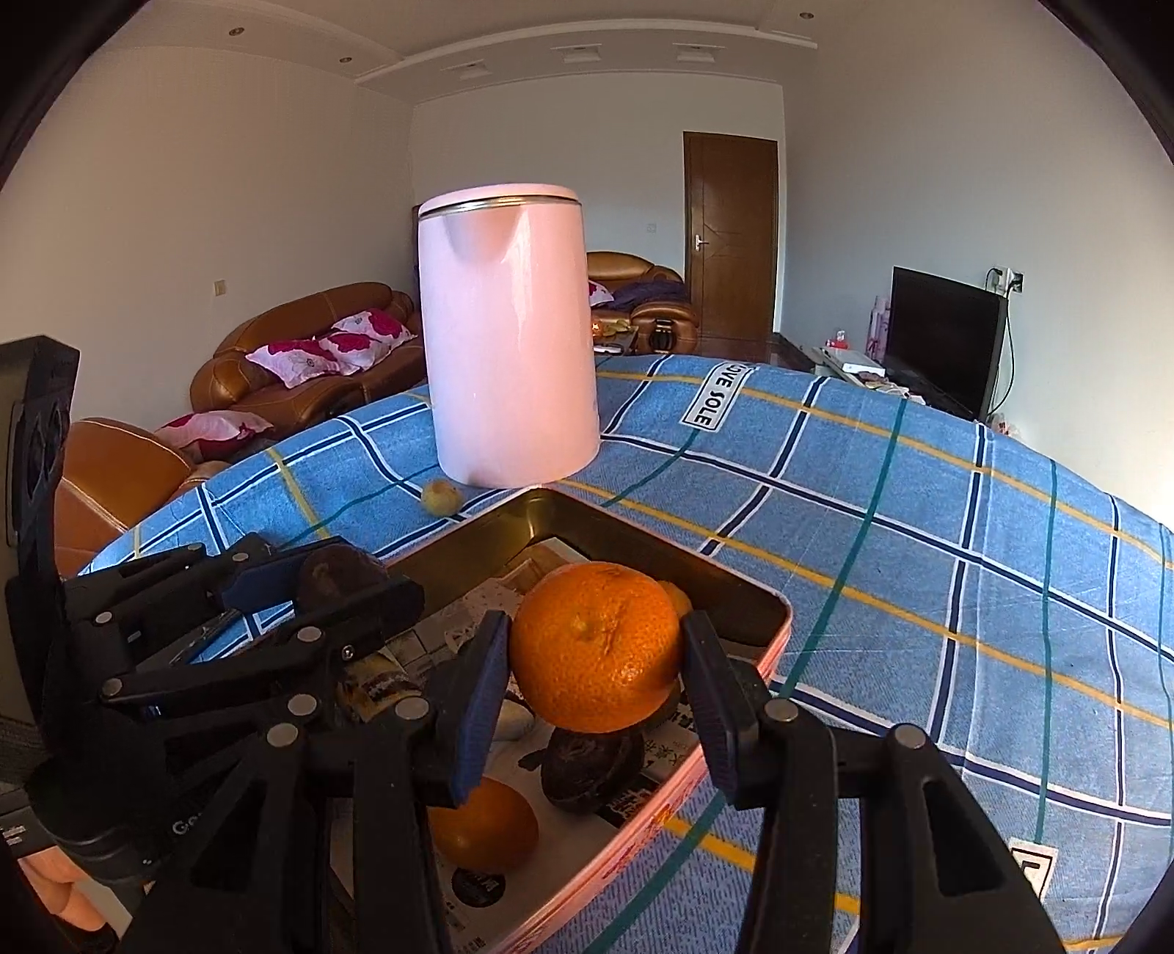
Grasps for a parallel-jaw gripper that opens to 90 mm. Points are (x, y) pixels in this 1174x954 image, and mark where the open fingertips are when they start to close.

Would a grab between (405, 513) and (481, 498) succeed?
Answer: No

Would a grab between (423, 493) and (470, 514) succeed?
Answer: Yes

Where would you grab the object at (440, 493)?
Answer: [[413, 500], [475, 511]]

